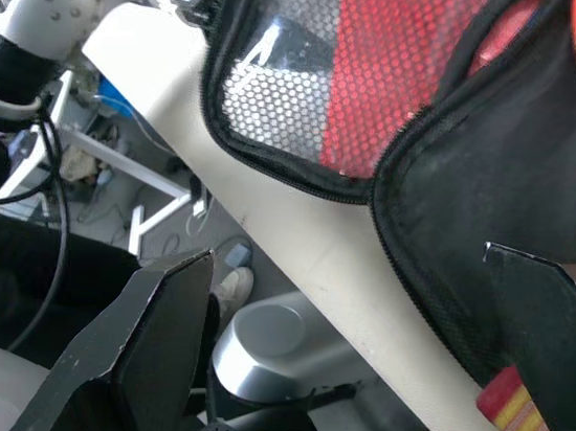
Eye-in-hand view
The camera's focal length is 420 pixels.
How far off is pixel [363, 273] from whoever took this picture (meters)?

Depth: 0.169 meters.

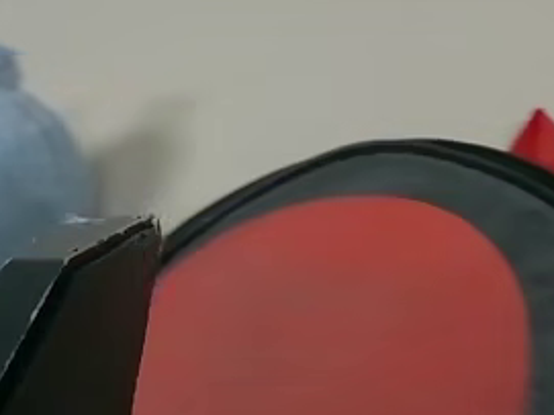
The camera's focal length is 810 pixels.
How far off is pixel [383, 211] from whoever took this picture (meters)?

Depth: 0.247 meters.

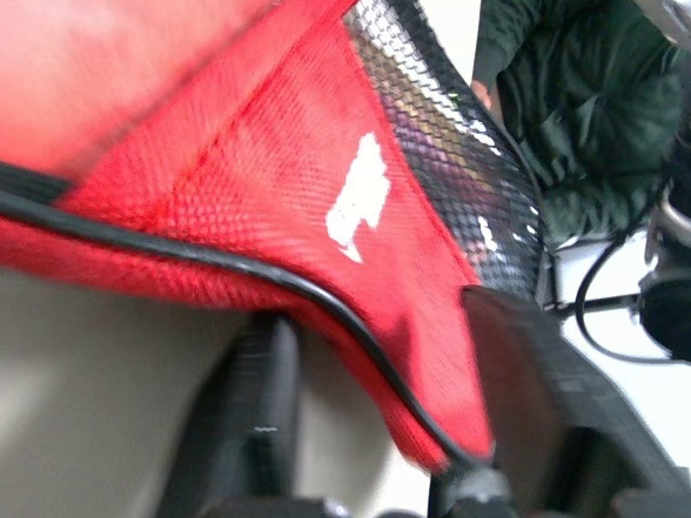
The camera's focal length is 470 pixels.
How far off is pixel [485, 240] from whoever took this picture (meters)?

Depth: 0.188 meters.

